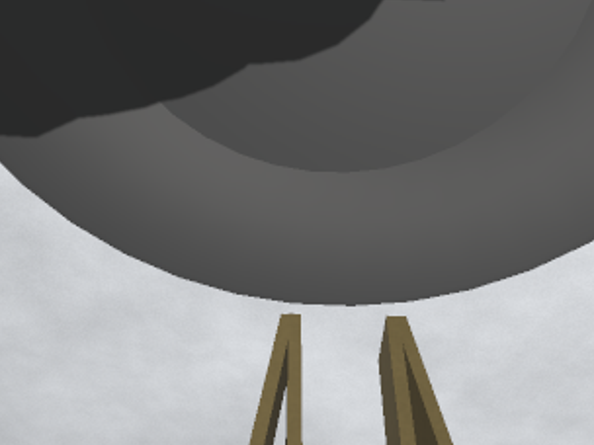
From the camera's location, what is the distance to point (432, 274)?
24.7 centimetres

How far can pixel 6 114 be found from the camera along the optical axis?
0.214 meters

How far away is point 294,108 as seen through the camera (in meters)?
0.220

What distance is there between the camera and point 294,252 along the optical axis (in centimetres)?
24.6

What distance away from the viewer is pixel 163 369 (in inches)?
12.14

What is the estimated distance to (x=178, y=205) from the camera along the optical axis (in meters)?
0.236
